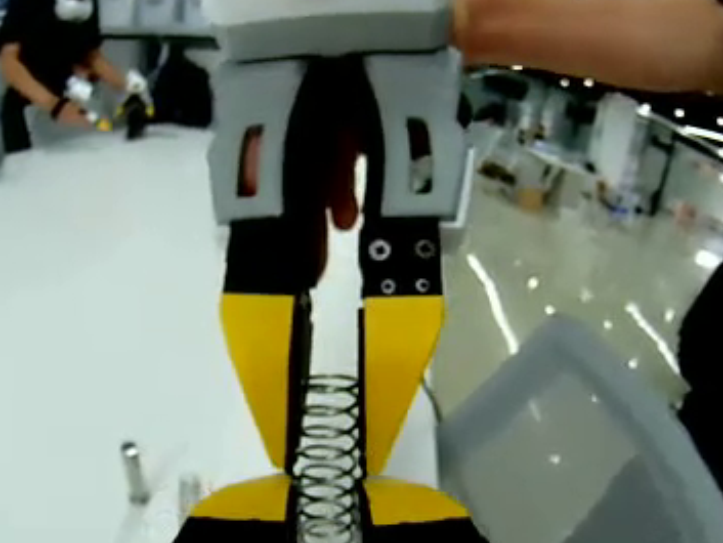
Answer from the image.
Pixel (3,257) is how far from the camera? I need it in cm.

47.4

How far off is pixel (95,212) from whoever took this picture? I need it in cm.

69.0

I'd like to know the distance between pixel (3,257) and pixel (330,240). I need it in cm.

55.7

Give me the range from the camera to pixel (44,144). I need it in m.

1.113

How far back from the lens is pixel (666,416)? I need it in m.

0.223

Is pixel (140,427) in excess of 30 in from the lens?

Nope

